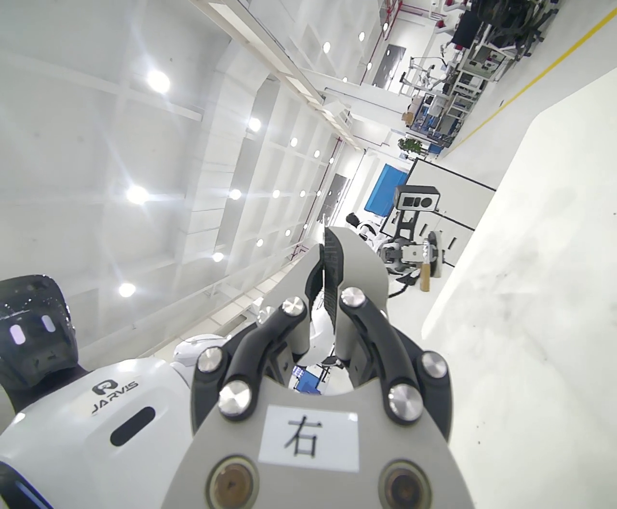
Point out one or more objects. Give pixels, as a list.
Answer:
- padlock (426,276)

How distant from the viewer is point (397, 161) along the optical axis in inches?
231.16

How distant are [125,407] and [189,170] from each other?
3.595 meters

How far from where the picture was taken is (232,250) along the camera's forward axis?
4.715 metres

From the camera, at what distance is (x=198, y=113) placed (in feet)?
9.981

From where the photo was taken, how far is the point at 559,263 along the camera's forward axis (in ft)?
0.879

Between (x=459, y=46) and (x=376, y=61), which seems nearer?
(x=459, y=46)

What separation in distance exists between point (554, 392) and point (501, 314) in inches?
6.03

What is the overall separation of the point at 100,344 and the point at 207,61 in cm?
410.9

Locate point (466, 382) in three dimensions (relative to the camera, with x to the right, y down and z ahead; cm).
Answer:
(23.6, 21.8, 35.2)

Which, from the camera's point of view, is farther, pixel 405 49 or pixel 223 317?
pixel 405 49

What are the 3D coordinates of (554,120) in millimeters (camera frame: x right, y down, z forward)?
(439, -225, 401)

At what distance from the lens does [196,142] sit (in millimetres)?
3217

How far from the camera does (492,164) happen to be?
2632 millimetres

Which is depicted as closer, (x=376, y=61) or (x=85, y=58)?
(x=85, y=58)

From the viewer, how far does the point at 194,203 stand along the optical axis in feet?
11.265

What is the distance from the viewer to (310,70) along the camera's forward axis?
14.523ft

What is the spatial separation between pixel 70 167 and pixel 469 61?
584.3cm
